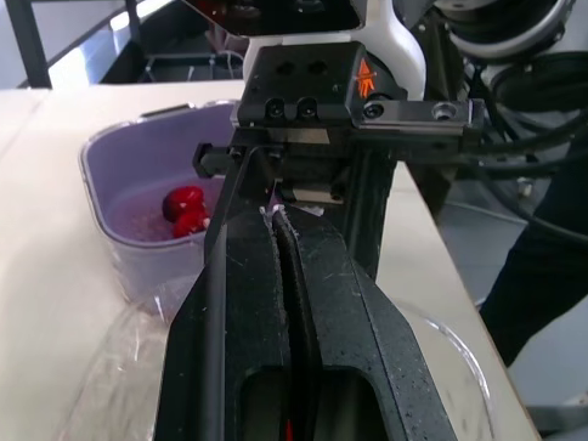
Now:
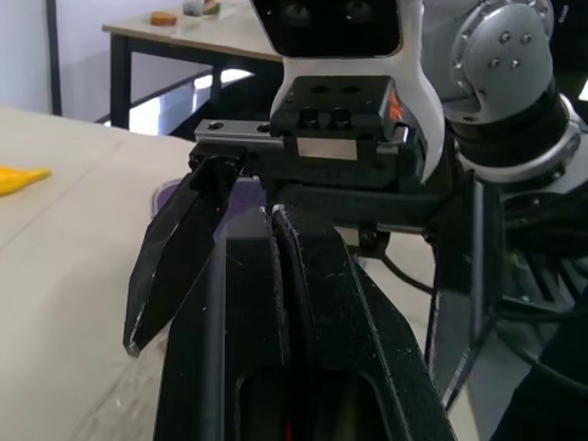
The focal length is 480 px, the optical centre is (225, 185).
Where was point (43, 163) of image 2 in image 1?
out of view
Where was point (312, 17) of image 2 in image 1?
moved
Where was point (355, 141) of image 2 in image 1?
moved
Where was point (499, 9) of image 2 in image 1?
out of view
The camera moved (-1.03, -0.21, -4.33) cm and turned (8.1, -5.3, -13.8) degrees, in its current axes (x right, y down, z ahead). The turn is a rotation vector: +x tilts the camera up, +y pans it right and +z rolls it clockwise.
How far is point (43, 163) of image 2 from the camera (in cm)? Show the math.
Same point in image 1: out of view, so can't triangulate
Depth ≈ 56.9 cm
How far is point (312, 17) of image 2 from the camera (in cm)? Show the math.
Same point in image 1: it moved, so can't triangulate
Depth ≈ 13.5 cm
